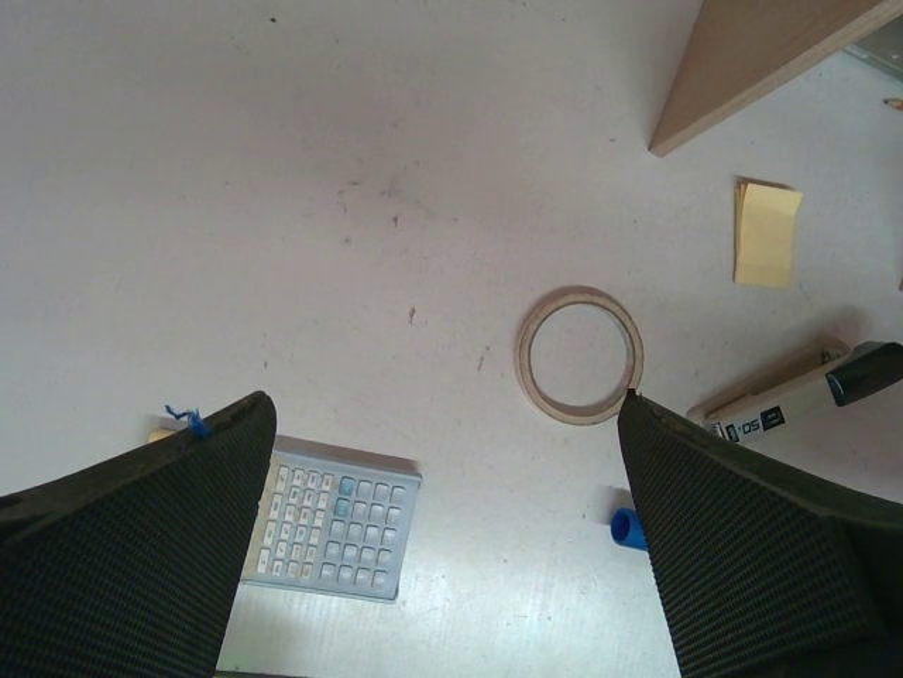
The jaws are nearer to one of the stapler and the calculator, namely the calculator.
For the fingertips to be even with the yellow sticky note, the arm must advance 27 centimeters.
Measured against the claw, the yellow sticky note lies right.
